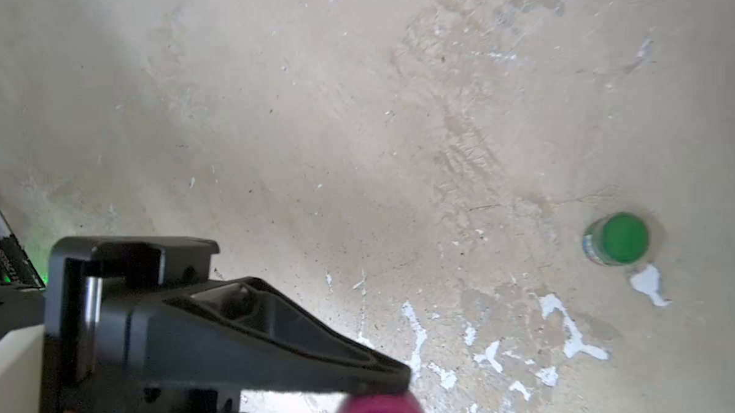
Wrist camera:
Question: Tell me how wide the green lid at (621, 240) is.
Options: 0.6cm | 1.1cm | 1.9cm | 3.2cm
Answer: 3.2cm

